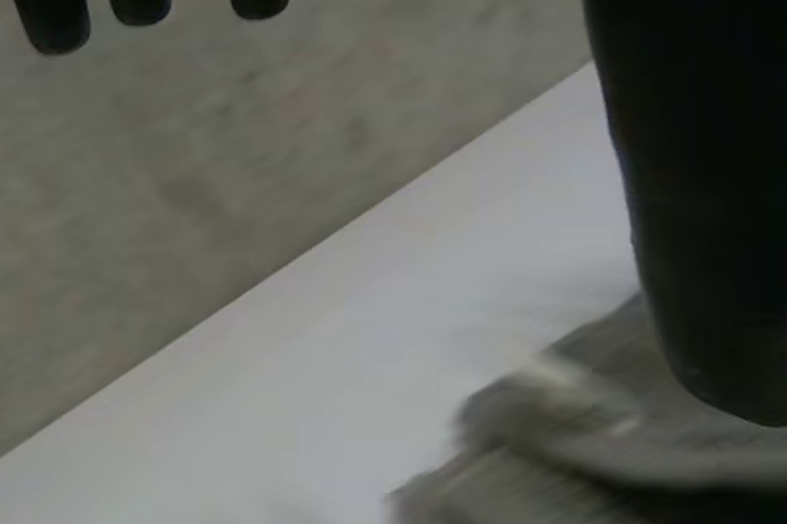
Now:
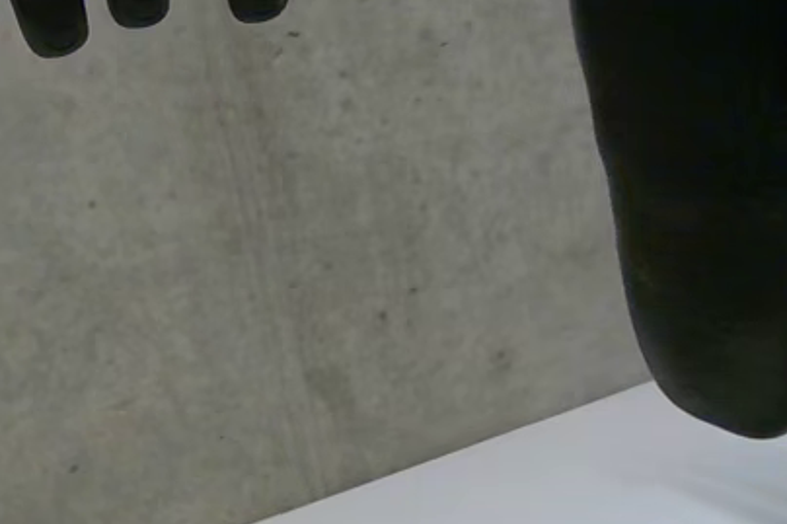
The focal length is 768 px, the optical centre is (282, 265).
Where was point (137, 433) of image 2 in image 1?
[69, 245]
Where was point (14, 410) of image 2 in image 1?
out of view
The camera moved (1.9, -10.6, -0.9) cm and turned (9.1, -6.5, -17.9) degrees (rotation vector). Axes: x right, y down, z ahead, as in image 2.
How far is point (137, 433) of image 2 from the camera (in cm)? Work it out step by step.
In image 1: (69, 245)
Lens distortion: small
With the camera's turn undone = (69, 245) rotated by (-9.1, 6.5, 17.9) degrees = (156, 315)
Disparity in y = 315 - 433 = -118 px
Pixels from centre = 315 - 265 = 50 px
Depth = (focal length · move down - pixels from centre · move ahead) / disparity = (768 · (-10.6) - 50 · (-0.9)) / (-118) = (-8140.8 - (-45)) / (-118) = -8095.8 / (-118) = 68.6 cm
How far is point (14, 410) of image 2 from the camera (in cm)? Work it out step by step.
In image 1: out of view, so can't triangulate
Depth by eye ≈ 64.5 cm
